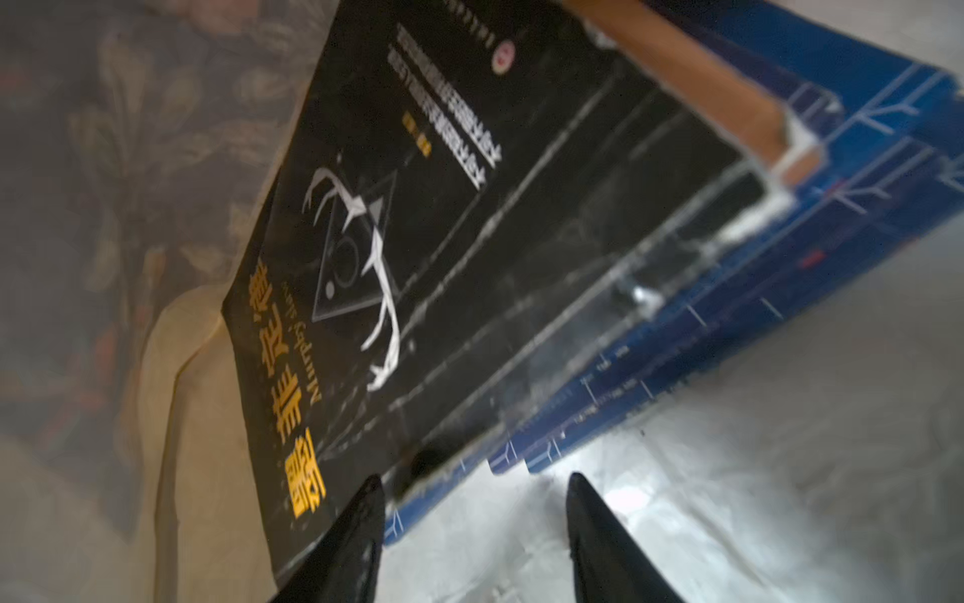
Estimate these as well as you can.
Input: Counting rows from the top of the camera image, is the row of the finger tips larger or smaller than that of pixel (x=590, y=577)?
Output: The row number is smaller for the finger tips.
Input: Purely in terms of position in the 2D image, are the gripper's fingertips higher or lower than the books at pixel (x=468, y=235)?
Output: In the 2D image, the gripper's fingertips appear lower than the books at pixel (x=468, y=235).
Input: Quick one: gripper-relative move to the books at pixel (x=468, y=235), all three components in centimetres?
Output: Head 0.2cm to the left, 6.3cm up and 2.1cm forward.
